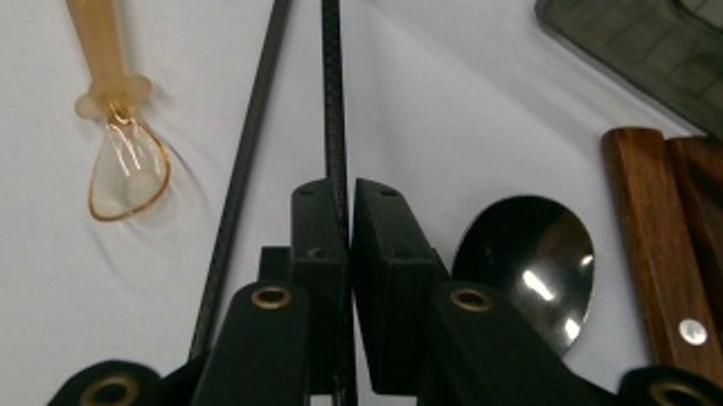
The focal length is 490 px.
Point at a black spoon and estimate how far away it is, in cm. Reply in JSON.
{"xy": [528, 260], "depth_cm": 12.4}
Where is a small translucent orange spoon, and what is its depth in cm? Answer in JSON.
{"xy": [97, 34], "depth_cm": 17.4}
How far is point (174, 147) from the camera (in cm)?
16.6
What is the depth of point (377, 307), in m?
0.077
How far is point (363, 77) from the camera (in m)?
0.172
